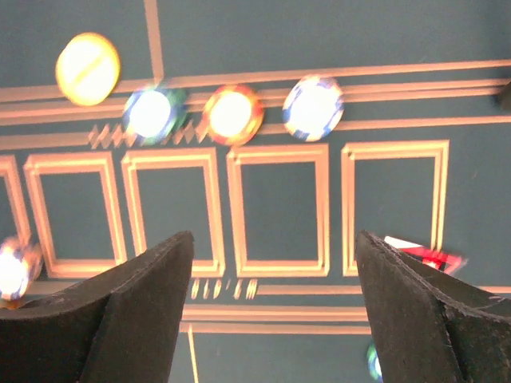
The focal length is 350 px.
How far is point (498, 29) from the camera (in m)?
0.243
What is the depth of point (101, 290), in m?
0.084
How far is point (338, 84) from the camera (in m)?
0.262
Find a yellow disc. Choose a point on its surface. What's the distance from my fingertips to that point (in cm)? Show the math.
Where the fingertips would meet: pixel (270, 257), depth ≈ 14.8 cm
Yellow disc: pixel (89, 64), depth ≈ 27.3 cm
Ahead = object depth - fingertip depth = 27.3 - 14.8 = 12.5 cm
Right of the fingertips ≈ -14.6 cm
Down from the fingertips ≈ -13.1 cm
Distance = sqrt(ahead^2 + right^2 + down^2) = sqrt(12.5^2 + (-14.6)^2 + (-13.1)^2) = 23.3 cm
